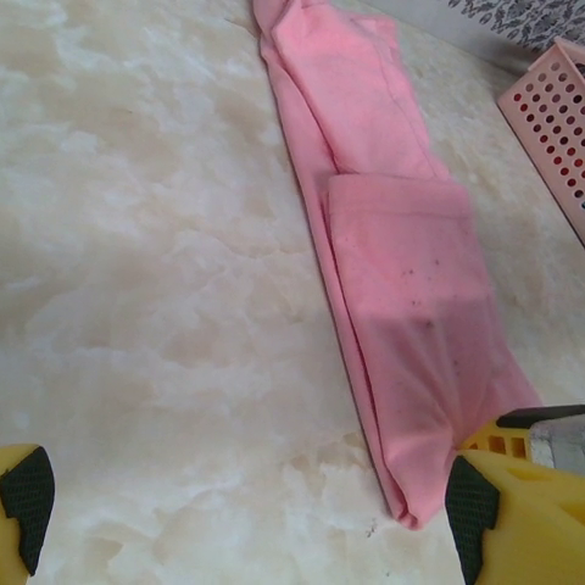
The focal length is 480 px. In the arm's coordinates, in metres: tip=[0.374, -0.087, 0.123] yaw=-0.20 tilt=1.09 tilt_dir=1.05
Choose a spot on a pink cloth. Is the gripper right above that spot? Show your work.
Pink cloth: pixel (433, 371)
Where the gripper would land: (96, 521)
Offset right in the image ≈ 0.180 m
Offset up in the image ≈ 0.090 m
Image right, in the arm's axes = (cos(yaw), sin(yaw)) = (cos(-0.20), sin(-0.20)) = (0.980, -0.199)
Image up, in the arm's axes = (-sin(yaw), cos(yaw)) = (0.199, 0.980)
Move = offset right × image right + offset up × image up = 0.180 × (0.980, -0.199) + 0.090 × (0.199, 0.980) = (0.194, 0.052) m
Target = tip + move = (0.374, -0.087) + (0.194, 0.052) = (0.568, -0.035) m
Length of the move = √(0.194² + 0.052²) = 0.201 m
Lined up (within 0.02 m)? 0.201 ≥ 0.02, so no
